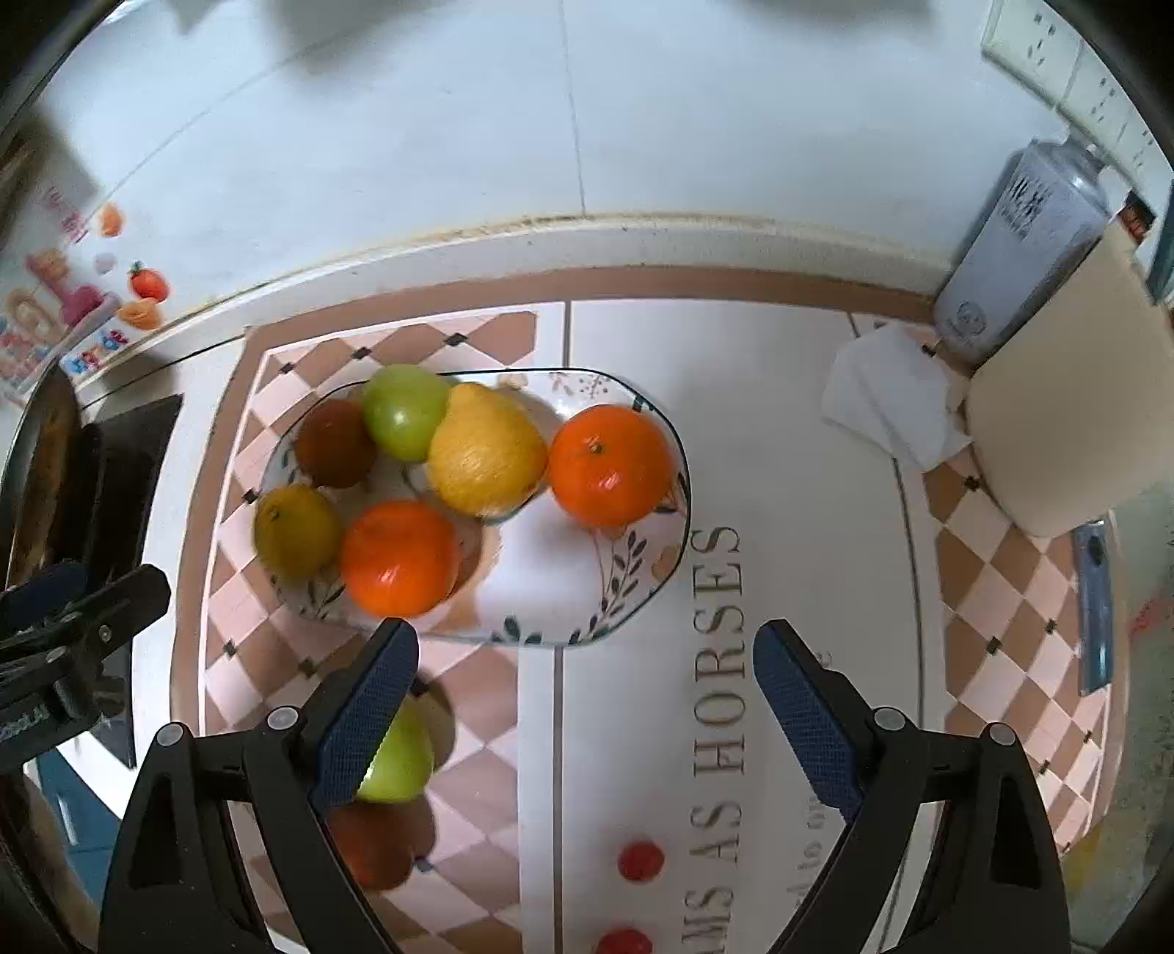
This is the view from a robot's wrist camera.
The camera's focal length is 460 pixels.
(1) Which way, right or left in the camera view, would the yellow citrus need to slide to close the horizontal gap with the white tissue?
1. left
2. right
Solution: 2
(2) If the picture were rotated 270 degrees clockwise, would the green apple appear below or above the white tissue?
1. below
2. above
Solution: 1
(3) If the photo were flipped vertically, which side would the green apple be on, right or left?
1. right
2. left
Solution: 2
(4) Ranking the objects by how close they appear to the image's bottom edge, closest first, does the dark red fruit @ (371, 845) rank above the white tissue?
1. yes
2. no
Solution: 1
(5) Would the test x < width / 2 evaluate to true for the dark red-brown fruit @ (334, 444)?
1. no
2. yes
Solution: 2
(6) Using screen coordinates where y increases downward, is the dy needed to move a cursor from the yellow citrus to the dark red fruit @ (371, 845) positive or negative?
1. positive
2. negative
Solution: 1
